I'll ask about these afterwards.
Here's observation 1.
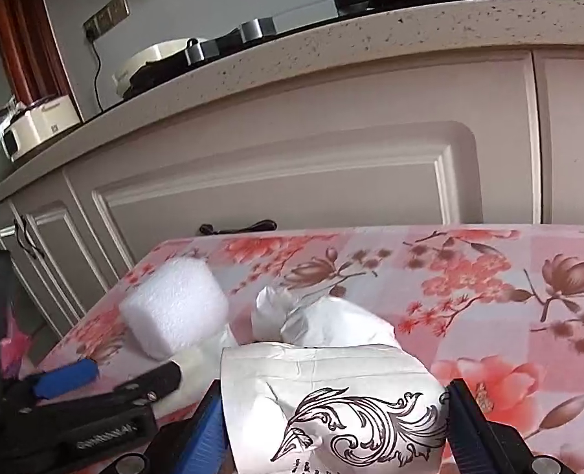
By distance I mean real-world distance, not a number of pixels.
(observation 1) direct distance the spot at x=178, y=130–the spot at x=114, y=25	102 centimeters
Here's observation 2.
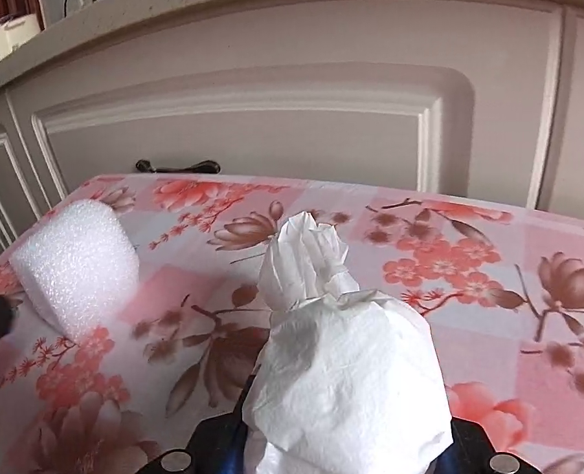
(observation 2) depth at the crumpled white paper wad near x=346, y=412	8 centimeters
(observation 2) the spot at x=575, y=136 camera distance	23 centimeters
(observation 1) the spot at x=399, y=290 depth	30 centimeters
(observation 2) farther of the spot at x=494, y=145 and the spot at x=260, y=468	the spot at x=494, y=145
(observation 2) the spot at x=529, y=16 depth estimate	20 centimeters
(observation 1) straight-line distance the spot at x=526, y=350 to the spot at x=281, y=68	31 centimeters
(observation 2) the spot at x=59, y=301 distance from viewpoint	21 centimeters
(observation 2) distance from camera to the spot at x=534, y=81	23 centimeters
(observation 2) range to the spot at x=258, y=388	9 centimeters
